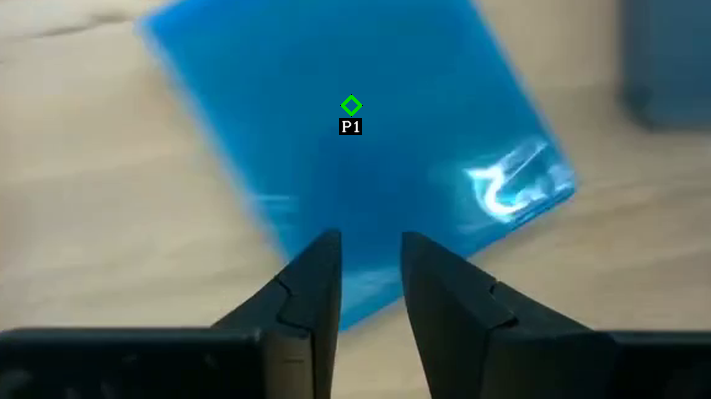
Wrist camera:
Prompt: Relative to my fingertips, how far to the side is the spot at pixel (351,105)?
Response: Left: 0.6 cm

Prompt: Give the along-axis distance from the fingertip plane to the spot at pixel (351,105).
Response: 10.0 cm

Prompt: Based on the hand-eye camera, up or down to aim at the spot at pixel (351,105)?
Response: Up

